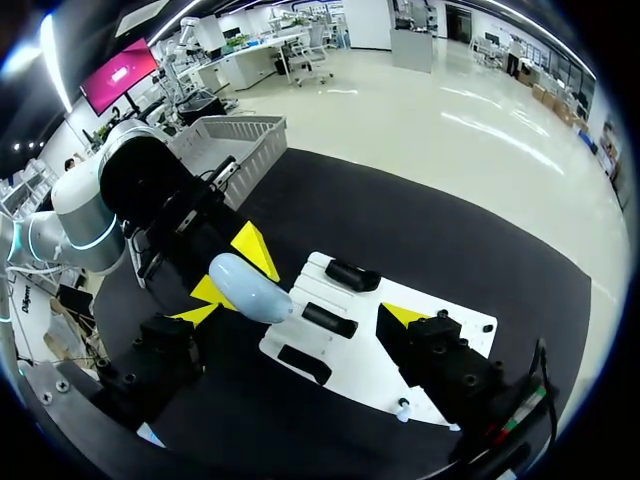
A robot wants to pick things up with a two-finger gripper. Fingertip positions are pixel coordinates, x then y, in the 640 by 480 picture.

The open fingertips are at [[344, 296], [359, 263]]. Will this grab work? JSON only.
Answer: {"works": true}

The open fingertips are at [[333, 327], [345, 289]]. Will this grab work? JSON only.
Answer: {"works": false, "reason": "finger_hits_object"}

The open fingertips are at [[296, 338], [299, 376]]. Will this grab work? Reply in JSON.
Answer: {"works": false, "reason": "blocked"}

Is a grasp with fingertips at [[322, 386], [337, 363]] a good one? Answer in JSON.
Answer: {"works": true}

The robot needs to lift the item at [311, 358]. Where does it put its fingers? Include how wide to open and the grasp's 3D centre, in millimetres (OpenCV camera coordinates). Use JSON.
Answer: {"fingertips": [[275, 363], [339, 374]], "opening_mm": 79, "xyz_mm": [-2, 162, 214]}

